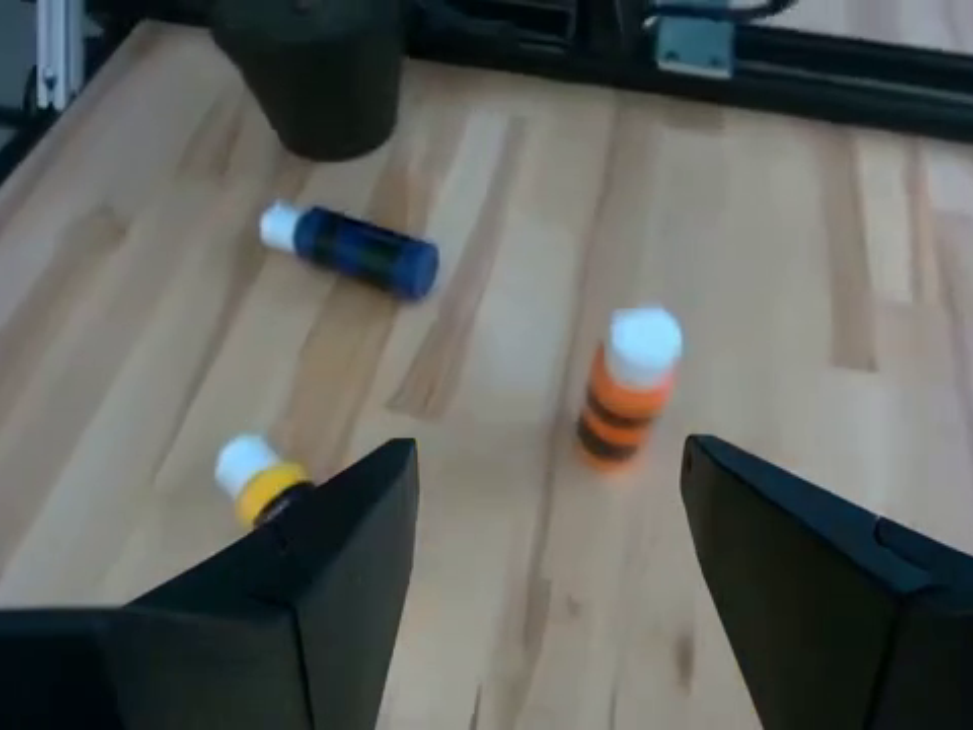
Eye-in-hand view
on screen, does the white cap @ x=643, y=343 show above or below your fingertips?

Above.

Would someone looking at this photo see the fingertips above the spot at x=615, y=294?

No.

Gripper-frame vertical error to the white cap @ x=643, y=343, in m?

0.026 m down.

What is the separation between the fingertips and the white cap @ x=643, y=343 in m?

Approximately 0.147 m.

